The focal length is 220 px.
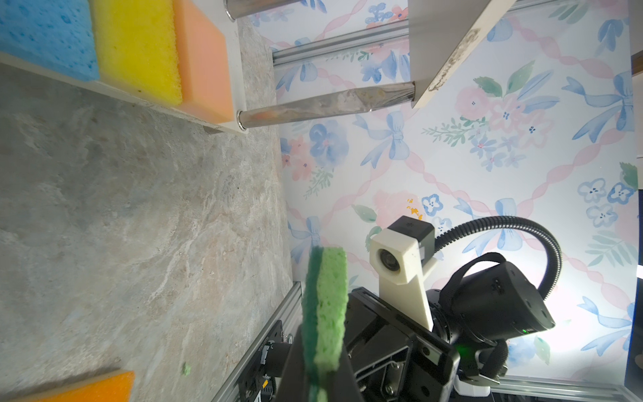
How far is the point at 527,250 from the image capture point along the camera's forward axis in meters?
0.65

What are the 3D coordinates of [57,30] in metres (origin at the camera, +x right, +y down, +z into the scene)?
(-0.161, -0.103, 0.140)

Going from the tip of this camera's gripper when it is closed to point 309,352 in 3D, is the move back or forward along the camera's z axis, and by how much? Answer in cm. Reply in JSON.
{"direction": "back", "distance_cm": 2.5}

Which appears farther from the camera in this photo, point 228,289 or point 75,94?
point 228,289

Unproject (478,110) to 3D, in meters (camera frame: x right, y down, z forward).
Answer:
(0.471, -0.262, 0.653)

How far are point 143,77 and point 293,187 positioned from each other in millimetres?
619

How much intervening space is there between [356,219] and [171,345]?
1.907ft

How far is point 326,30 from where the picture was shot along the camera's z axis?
0.67 metres

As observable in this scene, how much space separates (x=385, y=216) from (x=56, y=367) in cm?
71.1

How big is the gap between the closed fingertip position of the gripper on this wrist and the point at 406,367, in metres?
0.13

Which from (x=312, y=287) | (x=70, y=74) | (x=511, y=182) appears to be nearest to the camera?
(x=312, y=287)

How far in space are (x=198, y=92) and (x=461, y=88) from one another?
2.386 feet

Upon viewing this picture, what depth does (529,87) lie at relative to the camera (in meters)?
0.62

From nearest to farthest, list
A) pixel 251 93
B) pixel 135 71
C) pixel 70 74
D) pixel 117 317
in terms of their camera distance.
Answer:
1. pixel 70 74
2. pixel 135 71
3. pixel 117 317
4. pixel 251 93

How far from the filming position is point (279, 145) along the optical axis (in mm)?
705

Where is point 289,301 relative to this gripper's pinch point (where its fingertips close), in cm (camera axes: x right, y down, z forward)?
(-8.2, 22.6, 61.0)

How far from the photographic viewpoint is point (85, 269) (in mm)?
210

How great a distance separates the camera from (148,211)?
0.27 metres

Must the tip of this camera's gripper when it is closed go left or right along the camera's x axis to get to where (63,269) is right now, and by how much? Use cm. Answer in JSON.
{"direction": "left", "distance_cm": 21.9}

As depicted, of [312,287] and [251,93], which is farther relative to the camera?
[251,93]

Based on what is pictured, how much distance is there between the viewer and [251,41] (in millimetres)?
563

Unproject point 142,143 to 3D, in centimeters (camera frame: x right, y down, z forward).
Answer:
(-21.0, -7.1, 27.1)

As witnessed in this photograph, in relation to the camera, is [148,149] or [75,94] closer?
[75,94]

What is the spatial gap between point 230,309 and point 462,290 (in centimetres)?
37.5

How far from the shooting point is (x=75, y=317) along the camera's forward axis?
0.20m

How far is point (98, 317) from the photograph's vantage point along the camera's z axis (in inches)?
8.58

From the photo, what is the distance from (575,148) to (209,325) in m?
0.96
